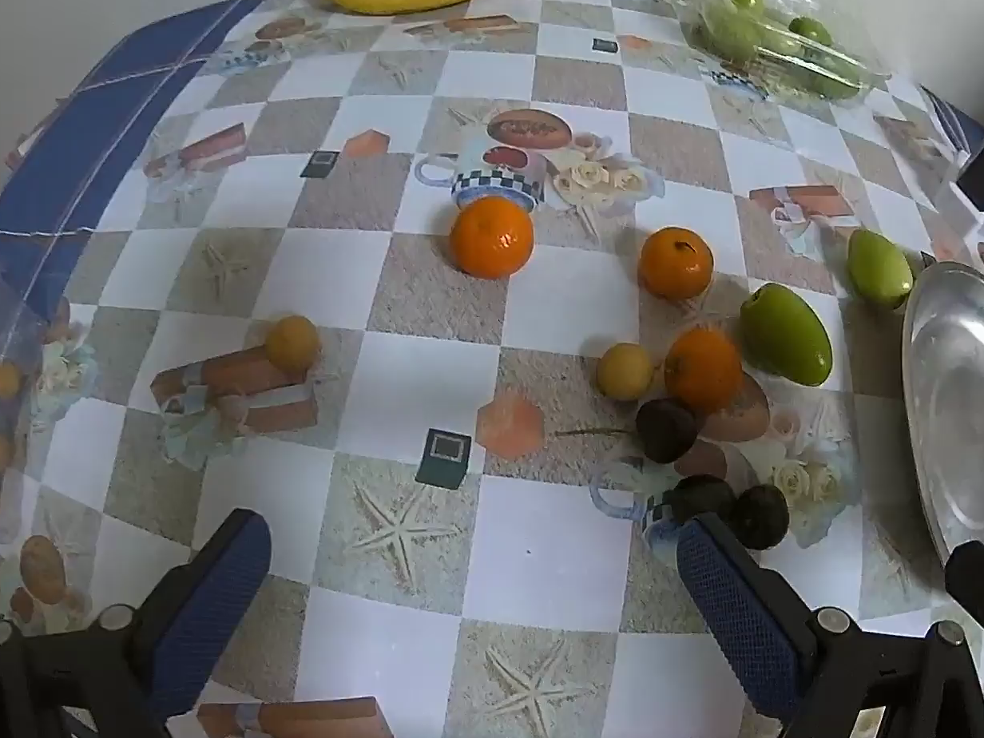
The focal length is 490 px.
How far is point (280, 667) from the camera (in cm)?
17.5
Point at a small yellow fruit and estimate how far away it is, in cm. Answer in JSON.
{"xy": [627, 367], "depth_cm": 20.1}
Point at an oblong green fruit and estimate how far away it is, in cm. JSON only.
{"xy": [782, 335], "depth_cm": 20.3}
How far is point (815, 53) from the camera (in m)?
0.265
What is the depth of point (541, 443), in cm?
21.0
